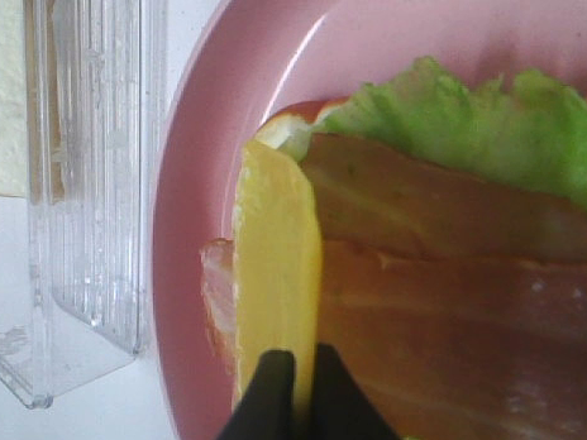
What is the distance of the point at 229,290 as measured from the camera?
0.593 feet

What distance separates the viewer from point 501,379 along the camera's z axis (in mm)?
121

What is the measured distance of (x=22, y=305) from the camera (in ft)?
1.18

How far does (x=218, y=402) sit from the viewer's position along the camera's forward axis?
0.21 meters

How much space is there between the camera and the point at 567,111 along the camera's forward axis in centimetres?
11.6

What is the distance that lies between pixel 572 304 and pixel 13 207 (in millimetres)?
327

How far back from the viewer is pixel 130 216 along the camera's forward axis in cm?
28.4

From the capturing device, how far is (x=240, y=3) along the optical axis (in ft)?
0.56

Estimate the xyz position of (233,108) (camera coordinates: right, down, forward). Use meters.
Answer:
(-0.019, -0.035, 0.197)

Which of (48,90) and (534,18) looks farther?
(48,90)

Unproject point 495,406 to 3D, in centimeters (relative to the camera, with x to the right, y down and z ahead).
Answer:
(4.0, 3.7, 12.5)

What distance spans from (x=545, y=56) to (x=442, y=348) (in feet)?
0.23

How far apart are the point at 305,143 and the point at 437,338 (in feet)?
0.20

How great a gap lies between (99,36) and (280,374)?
225 mm

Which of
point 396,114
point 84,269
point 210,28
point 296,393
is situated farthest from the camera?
point 84,269

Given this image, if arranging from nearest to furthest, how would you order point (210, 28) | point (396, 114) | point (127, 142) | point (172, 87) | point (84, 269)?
point (396, 114) < point (210, 28) < point (172, 87) < point (127, 142) < point (84, 269)

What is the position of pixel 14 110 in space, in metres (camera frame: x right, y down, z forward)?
(-0.131, -0.051, 0.298)

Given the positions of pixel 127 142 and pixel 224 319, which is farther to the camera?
pixel 127 142

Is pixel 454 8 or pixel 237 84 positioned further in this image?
pixel 237 84

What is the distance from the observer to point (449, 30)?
0.16 m

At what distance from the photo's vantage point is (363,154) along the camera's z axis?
14.6cm

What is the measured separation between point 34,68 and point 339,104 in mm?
193
